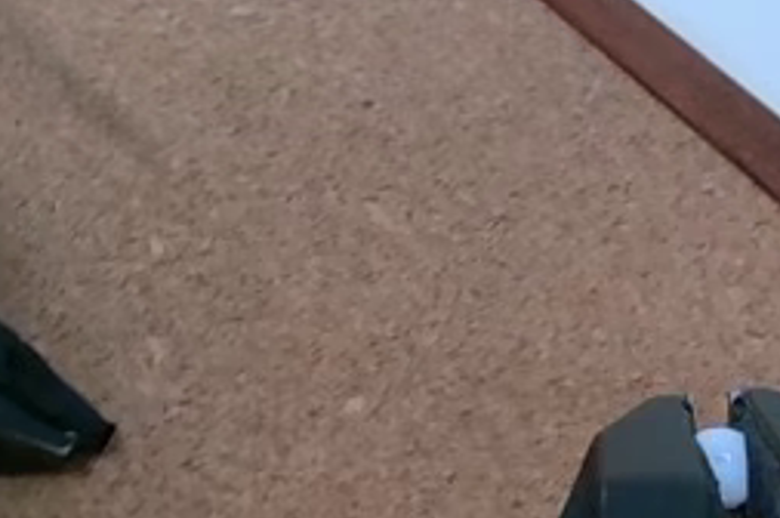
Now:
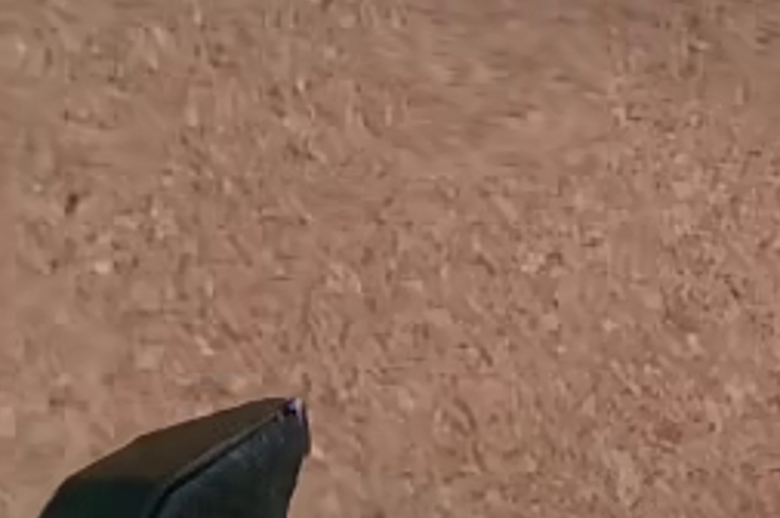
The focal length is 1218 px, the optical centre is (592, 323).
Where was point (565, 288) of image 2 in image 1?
out of view
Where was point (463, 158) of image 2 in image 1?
out of view
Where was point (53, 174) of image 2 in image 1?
out of view
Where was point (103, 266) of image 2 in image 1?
out of view
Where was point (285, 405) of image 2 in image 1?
on the gripper
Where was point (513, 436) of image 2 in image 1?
out of view
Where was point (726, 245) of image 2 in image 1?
out of view
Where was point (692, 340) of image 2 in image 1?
out of view
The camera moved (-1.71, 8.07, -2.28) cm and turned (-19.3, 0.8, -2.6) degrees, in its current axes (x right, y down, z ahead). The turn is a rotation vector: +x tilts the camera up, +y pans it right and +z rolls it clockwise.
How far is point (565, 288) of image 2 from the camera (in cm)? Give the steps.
Same point in image 1: out of view, so can't triangulate
Estimated depth ≈ 16.0 cm
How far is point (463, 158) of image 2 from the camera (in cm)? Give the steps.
Same point in image 1: out of view, so can't triangulate
Estimated depth ≈ 16.6 cm
